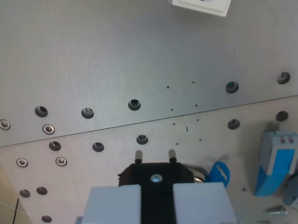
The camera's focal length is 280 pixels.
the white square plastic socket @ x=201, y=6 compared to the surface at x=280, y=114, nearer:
the white square plastic socket @ x=201, y=6
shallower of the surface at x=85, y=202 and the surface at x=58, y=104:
the surface at x=58, y=104
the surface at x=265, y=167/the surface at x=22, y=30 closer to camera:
the surface at x=22, y=30
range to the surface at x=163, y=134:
433 millimetres
